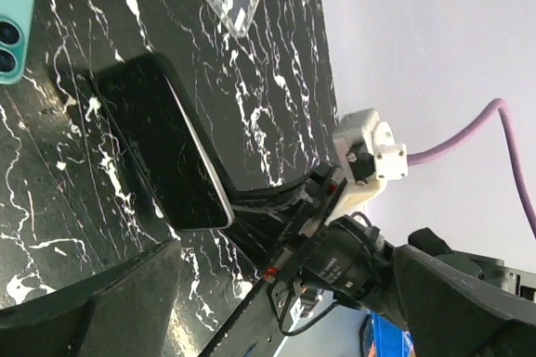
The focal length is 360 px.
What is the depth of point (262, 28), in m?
0.467
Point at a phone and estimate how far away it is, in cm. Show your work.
Position in the image: (149, 108)
Edges: (126, 62), (208, 228)
Span in pixels = √((208 - 126)² + (228 - 62)²) = 185 px
True span ≈ 14.4 cm
Depth = focal length · true span / span in pixels = 360 · 14.4 / 185 = 28.0 cm
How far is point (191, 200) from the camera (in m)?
0.308
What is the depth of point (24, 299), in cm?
25.3
